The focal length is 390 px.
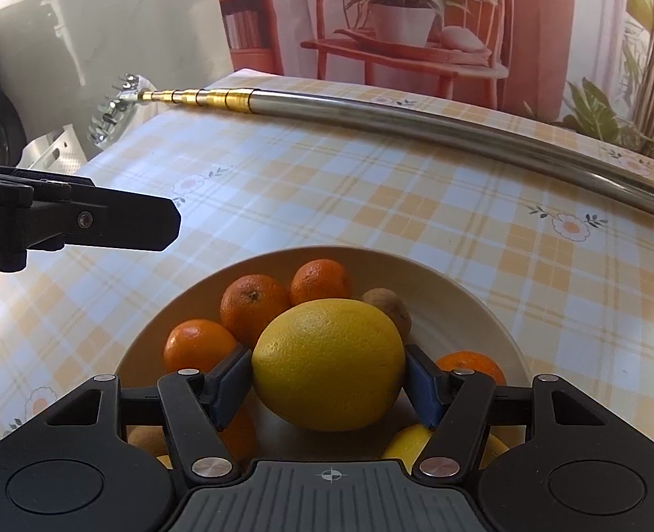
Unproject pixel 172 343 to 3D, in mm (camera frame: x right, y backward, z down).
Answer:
(-74, -172, 37)

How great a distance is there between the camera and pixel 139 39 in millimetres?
1014

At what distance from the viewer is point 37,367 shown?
0.678 feet

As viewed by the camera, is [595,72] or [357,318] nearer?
[357,318]

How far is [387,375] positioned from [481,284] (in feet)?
0.423

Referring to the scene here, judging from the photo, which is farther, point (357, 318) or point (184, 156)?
point (184, 156)

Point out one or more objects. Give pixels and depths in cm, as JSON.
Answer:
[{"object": "mandarins", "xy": [254, 303], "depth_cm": 18.5}, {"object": "big yellow citrus", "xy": [328, 363], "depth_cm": 11.5}, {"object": "bowl", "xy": [454, 300], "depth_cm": 18.5}]

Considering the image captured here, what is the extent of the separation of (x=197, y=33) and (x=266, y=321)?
4.059 ft

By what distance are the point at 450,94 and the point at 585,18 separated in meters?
0.325

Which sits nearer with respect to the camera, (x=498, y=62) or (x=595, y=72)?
(x=595, y=72)

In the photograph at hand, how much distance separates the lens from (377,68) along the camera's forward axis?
74.7 cm

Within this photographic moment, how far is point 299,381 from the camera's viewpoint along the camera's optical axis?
11.6 centimetres

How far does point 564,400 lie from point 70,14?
58.50 inches

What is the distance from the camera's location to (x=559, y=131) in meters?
0.357

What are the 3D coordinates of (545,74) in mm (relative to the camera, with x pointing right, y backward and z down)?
(395, -554, -345)

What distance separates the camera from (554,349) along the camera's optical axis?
0.182 metres

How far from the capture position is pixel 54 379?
0.199m

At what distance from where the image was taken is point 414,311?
0.647 ft
